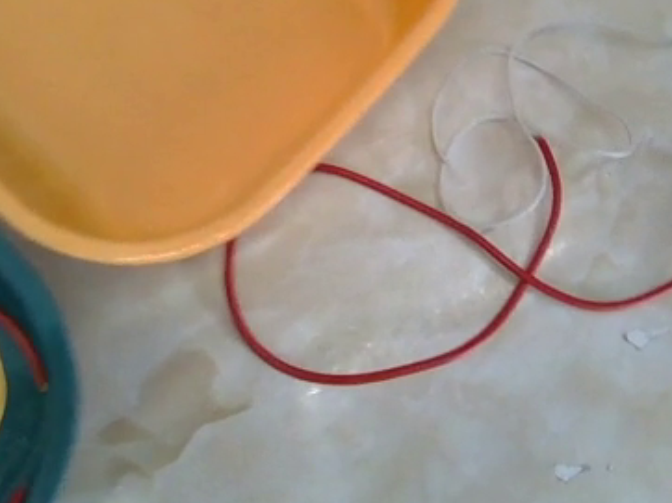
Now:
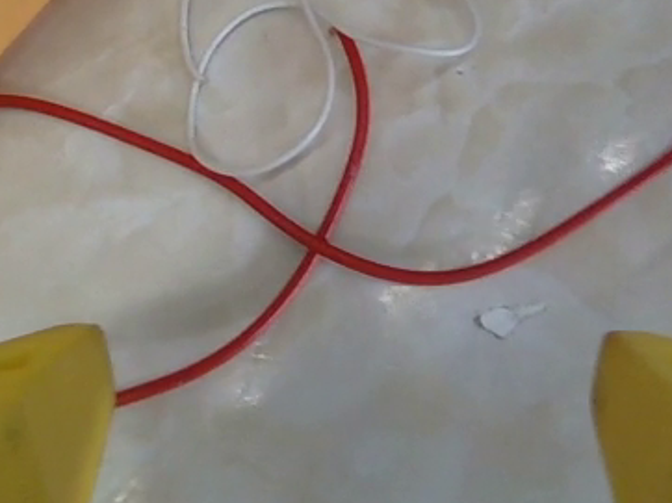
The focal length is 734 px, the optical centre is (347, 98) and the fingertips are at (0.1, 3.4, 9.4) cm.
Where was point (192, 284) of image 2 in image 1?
[445, 299]
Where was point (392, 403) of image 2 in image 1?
[573, 386]
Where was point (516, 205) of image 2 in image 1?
[647, 263]
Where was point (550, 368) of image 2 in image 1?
[670, 370]
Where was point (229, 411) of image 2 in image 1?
[471, 384]
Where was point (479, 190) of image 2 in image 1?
[624, 251]
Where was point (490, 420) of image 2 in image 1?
[634, 401]
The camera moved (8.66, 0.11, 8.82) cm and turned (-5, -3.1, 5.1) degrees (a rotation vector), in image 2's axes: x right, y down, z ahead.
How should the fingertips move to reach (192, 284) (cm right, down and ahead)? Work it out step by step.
Same point in image 1: (445, 299)
Lens distortion: small
Corrected for the turn = (445, 299) rotated by (5, 3.1, -5.1) degrees = (498, 222)
Shift in x = 498 - 192 = 306 px
Pixels from centre = 498 - 347 = 151 px
Depth = (focal length × move right - pixels from centre × move ahead) / shift = (734 × 8.66 - 151 × 8.82) / 306 = (6356.44 - 1331.82) / 306 = 5024.62 / 306 = 16.4 cm
Right of the camera = (x - centre x) × depth / focal length = (192 - 347) × 16.4 / 734 = -3.5 cm
Down from the camera = (y - centre y) × depth / focal length = (284 - 98) × 16.4 / 734 = 4.2 cm
Offset = (right, down, depth) - fingertips = (-3.5, 4.2, 16.4) - (0.1, 3.4, 9.4) = (-3.6, 0.8, 7.0) cm
Between the fingers? no
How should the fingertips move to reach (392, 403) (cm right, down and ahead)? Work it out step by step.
Same point in image 1: (573, 386)
Lens distortion: small
Corrected for the turn = (573, 386) rotated by (5, 3.1, -5.1) degrees = (632, 297)
Shift in x = 632 - 392 = 240 px
Pixels from centre = 632 - 347 = 285 px
Depth = (focal length × move right - pixels from centre × move ahead) / shift = (734 × 8.66 - 285 × 8.82) / 240 = (6356.44 - 2513.7) / 240 = 3842.74 / 240 = 16.0 cm
Right of the camera = (x - centre x) × depth / focal length = (392 - 347) × 16.0 / 734 = 1.0 cm
Down from the camera = (y - centre y) × depth / focal length = (403 - 98) × 16.0 / 734 = 6.6 cm
Offset = (right, down, depth) - fingertips = (1.0, 6.6, 16.0) - (0.1, 3.4, 9.4) = (0.9, 3.2, 6.6) cm
Between the fingers? no
